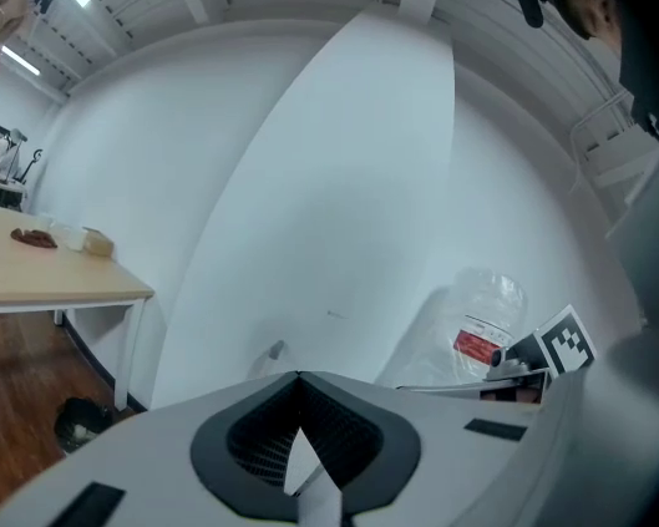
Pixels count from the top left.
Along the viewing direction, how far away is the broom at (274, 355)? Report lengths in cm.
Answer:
38.8
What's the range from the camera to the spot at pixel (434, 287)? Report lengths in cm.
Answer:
68.4
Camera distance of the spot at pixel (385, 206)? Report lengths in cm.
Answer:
44.0
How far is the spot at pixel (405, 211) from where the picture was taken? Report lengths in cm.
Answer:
44.2
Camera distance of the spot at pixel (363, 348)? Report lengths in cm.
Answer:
40.2
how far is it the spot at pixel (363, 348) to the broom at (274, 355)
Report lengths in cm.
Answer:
20.4
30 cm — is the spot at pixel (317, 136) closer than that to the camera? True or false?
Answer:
False.
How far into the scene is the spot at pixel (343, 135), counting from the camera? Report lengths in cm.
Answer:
45.6
